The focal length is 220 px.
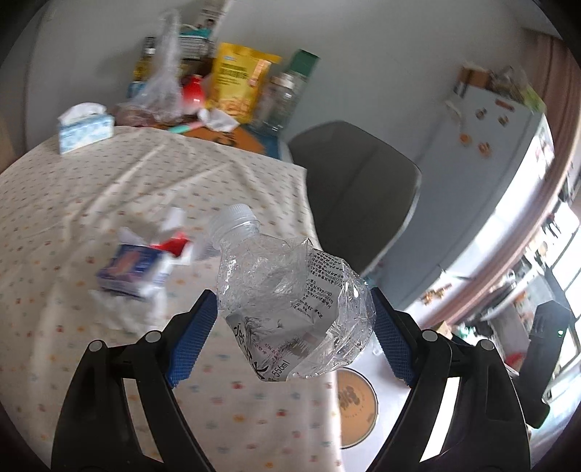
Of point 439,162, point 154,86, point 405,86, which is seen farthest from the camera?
point 439,162

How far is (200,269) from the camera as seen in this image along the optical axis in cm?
23.3

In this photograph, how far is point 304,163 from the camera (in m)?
0.725

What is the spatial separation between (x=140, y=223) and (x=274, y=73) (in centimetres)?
71.0

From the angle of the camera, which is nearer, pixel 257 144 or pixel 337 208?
pixel 257 144

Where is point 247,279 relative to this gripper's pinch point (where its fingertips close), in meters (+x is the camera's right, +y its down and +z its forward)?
(-0.021, -0.011, -0.020)

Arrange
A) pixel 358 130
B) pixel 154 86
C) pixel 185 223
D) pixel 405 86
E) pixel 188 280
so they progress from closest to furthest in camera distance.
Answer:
pixel 188 280 < pixel 185 223 < pixel 154 86 < pixel 358 130 < pixel 405 86

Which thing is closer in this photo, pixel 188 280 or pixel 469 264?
pixel 188 280

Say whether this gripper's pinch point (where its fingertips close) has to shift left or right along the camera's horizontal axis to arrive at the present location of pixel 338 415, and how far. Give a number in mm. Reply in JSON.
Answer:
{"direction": "right", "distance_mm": 47}

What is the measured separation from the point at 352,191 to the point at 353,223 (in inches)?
4.03

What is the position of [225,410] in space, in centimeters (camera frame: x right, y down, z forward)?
(-5.2, 14.4, 13.3)

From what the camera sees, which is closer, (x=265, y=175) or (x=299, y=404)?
(x=299, y=404)

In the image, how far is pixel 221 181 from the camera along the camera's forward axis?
382mm

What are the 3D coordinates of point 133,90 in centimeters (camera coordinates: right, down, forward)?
(-45.9, -41.7, 43.3)

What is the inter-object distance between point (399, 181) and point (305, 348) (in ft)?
2.066

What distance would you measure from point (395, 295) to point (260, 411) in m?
1.069

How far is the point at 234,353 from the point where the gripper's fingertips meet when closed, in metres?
0.101

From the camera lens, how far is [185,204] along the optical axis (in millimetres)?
301

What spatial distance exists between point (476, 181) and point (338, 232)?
656 mm

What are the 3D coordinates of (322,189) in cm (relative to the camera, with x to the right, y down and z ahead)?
(10.8, -14.4, 73.6)

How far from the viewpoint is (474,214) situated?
2.234ft

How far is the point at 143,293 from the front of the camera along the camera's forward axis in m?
0.150

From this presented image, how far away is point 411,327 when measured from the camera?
7.7 centimetres

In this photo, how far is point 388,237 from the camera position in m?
0.561

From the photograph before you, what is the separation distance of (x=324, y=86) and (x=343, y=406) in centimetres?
121.1

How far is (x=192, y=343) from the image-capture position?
8.0 centimetres

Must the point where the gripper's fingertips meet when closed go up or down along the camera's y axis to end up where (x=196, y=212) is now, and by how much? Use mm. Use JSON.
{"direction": "up", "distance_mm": 63}
